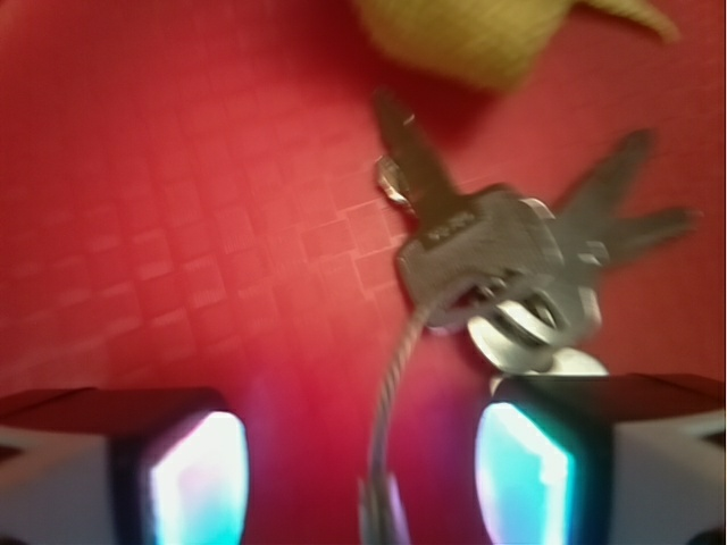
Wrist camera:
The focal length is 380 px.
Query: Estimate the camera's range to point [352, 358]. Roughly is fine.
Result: 7 centimeters
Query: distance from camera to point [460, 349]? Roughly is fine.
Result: 7 centimeters
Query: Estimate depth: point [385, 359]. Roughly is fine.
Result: 7 centimeters
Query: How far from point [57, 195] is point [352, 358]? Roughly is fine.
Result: 6 centimeters
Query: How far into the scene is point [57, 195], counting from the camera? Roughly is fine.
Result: 7 centimeters
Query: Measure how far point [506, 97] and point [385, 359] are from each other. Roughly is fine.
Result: 6 centimeters
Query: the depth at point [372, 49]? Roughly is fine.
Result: 8 centimeters
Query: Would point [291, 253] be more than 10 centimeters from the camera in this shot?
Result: no
